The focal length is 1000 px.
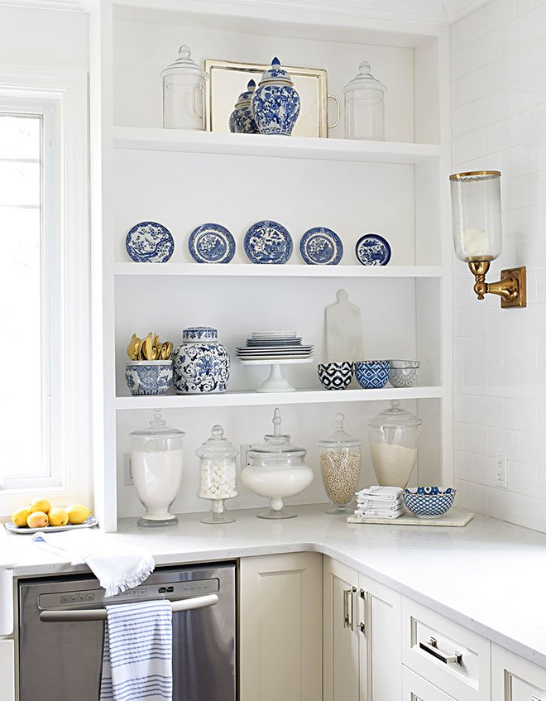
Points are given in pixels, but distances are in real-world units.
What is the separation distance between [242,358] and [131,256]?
1.66 ft

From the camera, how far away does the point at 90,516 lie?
11.1ft

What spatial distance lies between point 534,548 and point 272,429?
113 centimetres

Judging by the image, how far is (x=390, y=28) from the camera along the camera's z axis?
3.48m

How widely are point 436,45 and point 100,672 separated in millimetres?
2367

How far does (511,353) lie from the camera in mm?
3182

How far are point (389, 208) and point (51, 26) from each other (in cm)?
136

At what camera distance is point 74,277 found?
3.46 metres

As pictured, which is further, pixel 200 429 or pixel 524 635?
pixel 200 429

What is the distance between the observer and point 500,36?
3212 mm

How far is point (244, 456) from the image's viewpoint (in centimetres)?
358

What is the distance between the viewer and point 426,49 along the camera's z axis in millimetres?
3659

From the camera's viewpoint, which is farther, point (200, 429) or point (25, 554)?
point (200, 429)

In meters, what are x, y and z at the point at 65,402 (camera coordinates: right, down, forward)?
(-0.71, 0.18, 3.49)

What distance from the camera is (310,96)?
3538 millimetres

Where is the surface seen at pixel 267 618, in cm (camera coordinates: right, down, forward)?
(-1, 79, 298)

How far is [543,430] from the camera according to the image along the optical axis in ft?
9.91

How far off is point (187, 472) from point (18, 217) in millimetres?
1055

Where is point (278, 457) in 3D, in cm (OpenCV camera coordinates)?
(2, 36, 337)

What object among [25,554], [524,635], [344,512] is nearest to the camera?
[524,635]

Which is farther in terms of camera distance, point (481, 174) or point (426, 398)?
point (426, 398)

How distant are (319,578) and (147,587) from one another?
51 cm

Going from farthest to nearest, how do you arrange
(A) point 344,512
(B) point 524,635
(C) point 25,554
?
(A) point 344,512
(C) point 25,554
(B) point 524,635
